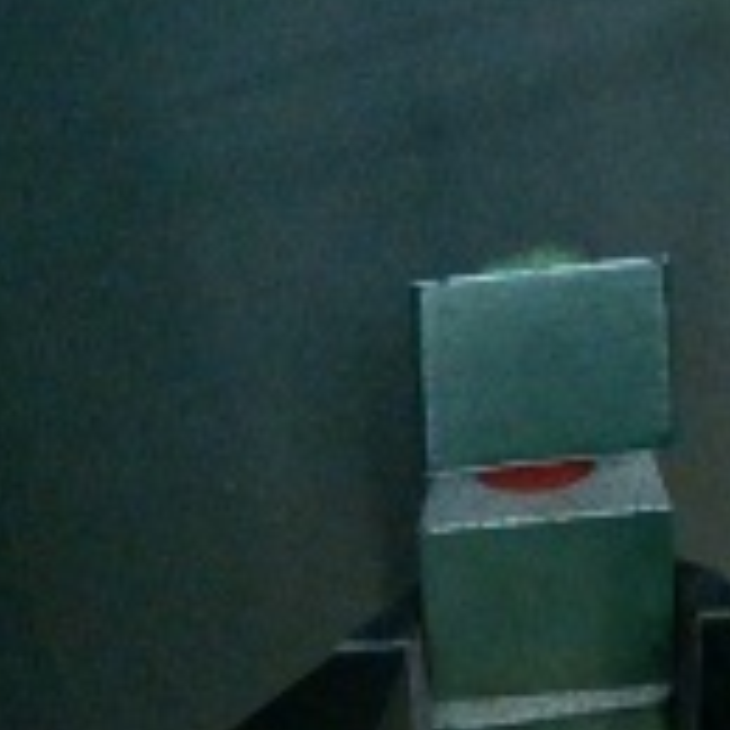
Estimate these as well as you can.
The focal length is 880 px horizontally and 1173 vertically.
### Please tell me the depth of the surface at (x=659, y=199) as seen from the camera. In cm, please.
16.0 cm

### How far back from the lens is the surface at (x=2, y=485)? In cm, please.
19.2 cm

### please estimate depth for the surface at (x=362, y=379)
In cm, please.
17.6 cm

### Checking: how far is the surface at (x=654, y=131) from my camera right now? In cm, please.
15.9 cm

